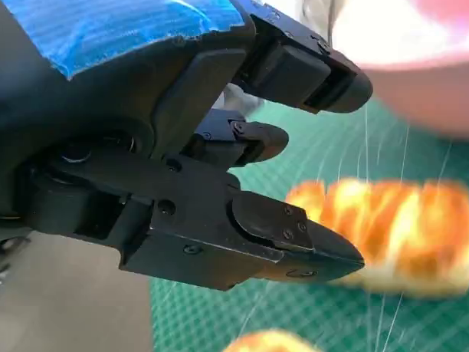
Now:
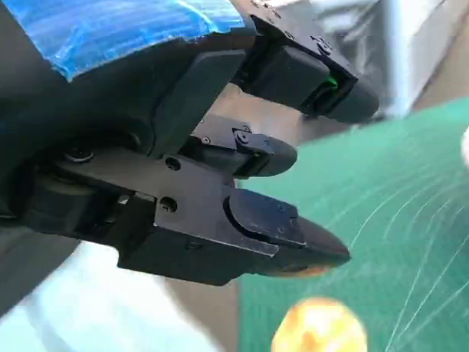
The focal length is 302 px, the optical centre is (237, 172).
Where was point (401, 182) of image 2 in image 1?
[326, 126]
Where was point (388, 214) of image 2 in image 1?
[323, 163]
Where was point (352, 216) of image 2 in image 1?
[283, 184]
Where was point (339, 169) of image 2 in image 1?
hidden
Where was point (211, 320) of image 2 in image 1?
out of view
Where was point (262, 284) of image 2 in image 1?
[194, 314]
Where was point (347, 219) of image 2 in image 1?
[279, 189]
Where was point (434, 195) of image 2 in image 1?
[365, 122]
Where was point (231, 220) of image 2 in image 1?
on the gripper
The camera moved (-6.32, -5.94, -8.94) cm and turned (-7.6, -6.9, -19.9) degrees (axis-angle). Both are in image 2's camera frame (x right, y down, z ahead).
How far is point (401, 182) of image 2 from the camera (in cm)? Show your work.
Same point in image 1: (326, 126)
Lens distortion: small
With the camera's turn undone = (326, 126) rotated by (7.6, 6.9, 19.9) degrees = (388, 124)
Disparity in y = 124 - 182 = -58 px
Pixels from centre = 124 - 172 = -48 px
Depth = (focal length × move down - pixels from centre × move ahead) / disparity = (302 × (-5.94) - (-48) × (-8.94)) / (-58) = (-1793.88 - 429.12) / (-58) = -2223 / (-58) = 38.3 cm
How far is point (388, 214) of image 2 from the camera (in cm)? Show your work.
Same point in image 1: (323, 163)
Lens distortion: small
With the camera's turn undone = (323, 163) rotated by (7.6, 6.9, 19.9) degrees = (369, 160)
Disparity in y = 160 - 214 = -54 px
Pixels from centre = 160 - 172 = -12 px
Depth = (focal length × move down - pixels from centre × move ahead) / disparity = (302 × (-5.94) - (-12) × (-8.94)) / (-54) = (-1793.88 - 107.28) / (-54) = -1901.16 / (-54) = 35.2 cm
